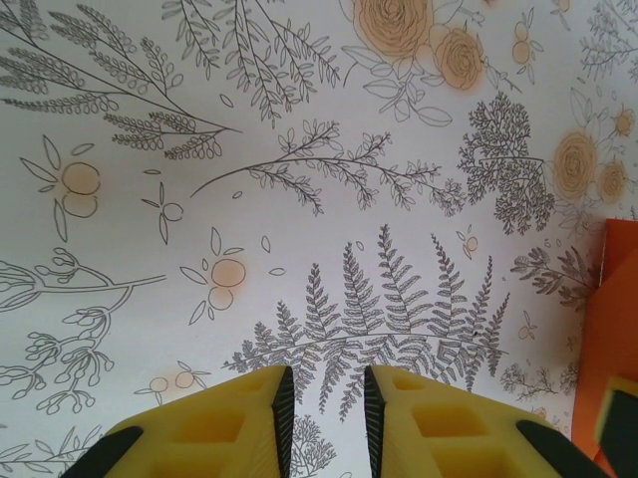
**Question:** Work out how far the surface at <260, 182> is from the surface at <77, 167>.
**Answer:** 6.0cm.

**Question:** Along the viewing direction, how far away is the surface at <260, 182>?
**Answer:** 14.9cm.

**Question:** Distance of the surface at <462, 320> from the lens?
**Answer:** 20.6cm.

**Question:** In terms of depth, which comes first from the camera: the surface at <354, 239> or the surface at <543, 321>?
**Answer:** The surface at <354, 239>.

